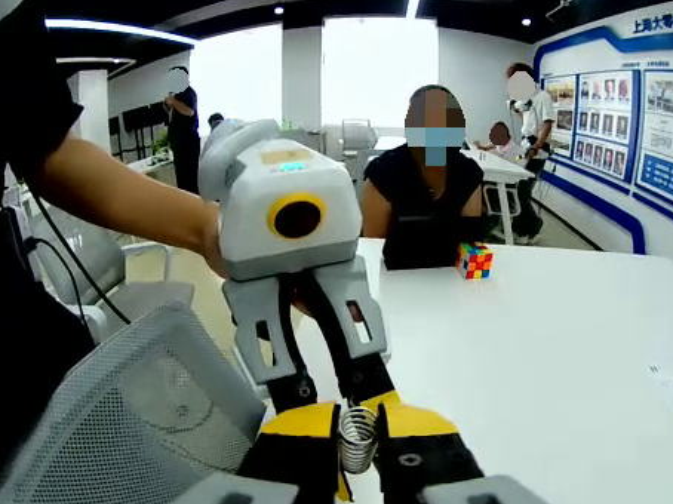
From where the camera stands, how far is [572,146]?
8.819 feet

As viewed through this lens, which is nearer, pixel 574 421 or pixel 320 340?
pixel 574 421

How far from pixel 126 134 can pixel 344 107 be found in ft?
12.699

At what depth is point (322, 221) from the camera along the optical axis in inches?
6.05

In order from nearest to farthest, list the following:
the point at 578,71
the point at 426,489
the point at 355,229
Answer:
the point at 426,489 → the point at 355,229 → the point at 578,71

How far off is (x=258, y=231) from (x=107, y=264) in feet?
4.641

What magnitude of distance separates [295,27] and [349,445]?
5183mm

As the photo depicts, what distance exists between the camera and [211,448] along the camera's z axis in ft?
0.867

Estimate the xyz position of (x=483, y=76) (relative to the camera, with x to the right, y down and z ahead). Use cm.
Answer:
(208.7, -258.3, 366.4)

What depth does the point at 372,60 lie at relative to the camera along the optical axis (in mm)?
3899

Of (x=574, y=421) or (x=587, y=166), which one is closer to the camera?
(x=574, y=421)

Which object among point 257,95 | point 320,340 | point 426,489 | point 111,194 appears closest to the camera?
point 426,489

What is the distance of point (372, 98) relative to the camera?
4.154m

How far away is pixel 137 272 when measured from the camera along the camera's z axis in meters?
2.243

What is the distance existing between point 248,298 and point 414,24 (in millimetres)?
4889

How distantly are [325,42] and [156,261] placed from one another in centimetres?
377.5

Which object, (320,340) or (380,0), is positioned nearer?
(320,340)

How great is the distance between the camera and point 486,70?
11.859 feet

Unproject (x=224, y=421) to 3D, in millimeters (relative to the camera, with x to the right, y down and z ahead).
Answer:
(-126, 184, 292)

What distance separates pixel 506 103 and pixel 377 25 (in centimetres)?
221.0

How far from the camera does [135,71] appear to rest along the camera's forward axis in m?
4.402

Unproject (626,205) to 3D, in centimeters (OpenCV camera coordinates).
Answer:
(252.1, -43.2, 184.0)

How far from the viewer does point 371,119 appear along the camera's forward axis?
4293 mm
